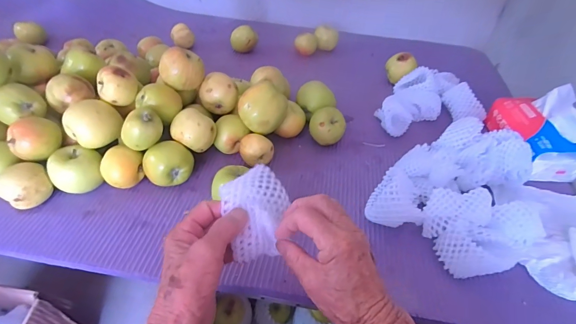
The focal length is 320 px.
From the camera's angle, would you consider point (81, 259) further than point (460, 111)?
No

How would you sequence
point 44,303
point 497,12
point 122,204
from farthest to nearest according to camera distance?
point 497,12 → point 44,303 → point 122,204

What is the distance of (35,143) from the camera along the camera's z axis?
423mm

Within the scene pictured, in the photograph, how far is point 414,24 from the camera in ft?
2.871

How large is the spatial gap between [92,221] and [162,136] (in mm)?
145

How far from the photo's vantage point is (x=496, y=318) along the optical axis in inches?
14.19

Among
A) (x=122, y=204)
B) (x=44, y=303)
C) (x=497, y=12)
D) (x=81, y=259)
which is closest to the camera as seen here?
(x=81, y=259)

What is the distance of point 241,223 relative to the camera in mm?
291

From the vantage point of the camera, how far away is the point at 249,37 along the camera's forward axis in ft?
2.503

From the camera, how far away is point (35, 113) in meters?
0.454

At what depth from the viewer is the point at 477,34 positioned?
0.832 metres

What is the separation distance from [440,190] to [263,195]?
9.72 inches

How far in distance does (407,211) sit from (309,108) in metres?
0.254

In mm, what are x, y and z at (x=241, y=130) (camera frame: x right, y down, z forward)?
(-74, -49, 503)

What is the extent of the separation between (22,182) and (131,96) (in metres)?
0.171

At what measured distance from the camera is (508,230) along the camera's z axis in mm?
415

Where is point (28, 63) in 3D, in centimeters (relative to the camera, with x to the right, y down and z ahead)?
(-38.7, -14.7, 47.7)

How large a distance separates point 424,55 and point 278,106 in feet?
1.692

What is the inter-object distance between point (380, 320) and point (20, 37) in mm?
896

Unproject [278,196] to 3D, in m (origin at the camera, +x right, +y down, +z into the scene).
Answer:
(-0.010, 0.035, 0.327)

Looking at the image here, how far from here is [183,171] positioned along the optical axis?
1.503ft

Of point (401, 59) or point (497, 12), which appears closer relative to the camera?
point (401, 59)
